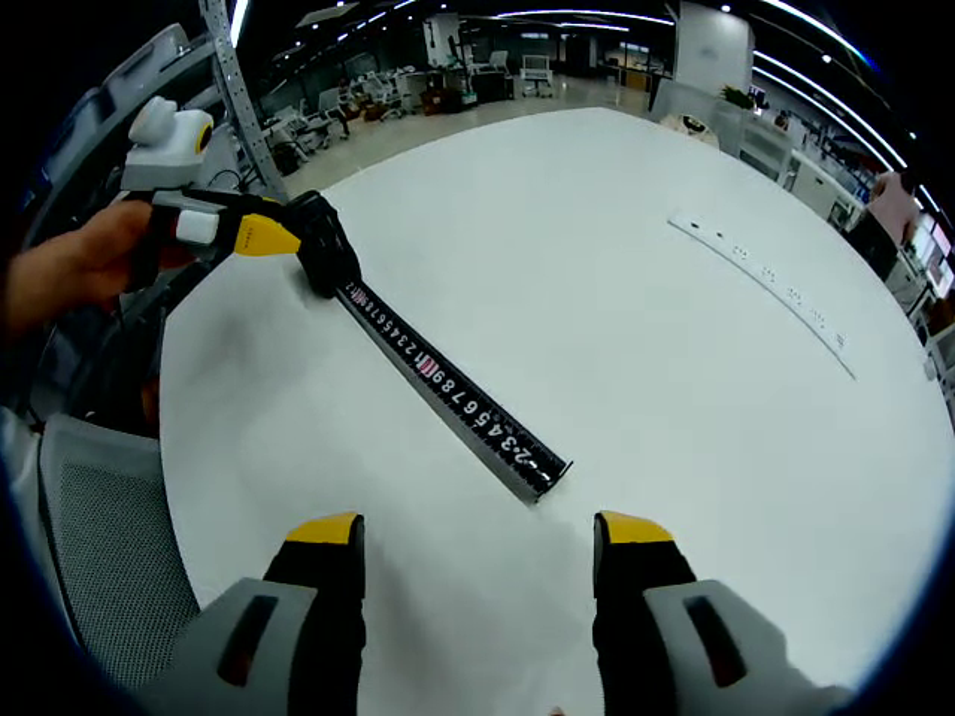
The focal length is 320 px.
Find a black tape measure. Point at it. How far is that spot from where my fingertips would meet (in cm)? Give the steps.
Where the fingertips would meet: pixel (493, 512), depth ≈ 12.5 cm
Black tape measure: pixel (502, 443), depth ≈ 16.1 cm
Ahead = object depth − fingertip depth = 16.1 − 12.5 = 3.6 cm
Right of the fingertips ≈ 0.6 cm
Down from the fingertips ≈ -2.3 cm
Distance = √(ahead² + right² + down²) = √(3.6² + 0.6² + (-2.3)²) = 4.3 cm
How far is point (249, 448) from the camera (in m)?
0.184
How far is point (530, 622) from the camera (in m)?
0.121
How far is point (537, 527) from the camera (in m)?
0.149
